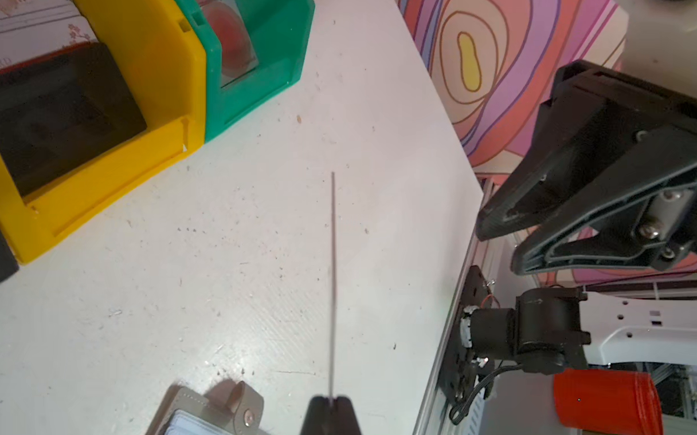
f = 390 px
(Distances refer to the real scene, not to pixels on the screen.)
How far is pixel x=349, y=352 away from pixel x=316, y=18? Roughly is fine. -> ~33 cm
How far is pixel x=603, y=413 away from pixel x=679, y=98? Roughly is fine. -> ~77 cm
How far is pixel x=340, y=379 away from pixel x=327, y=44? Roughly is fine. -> ~33 cm
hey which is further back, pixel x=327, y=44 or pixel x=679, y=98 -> Pixel x=327, y=44
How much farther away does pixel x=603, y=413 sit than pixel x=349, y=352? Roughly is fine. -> ~38 cm
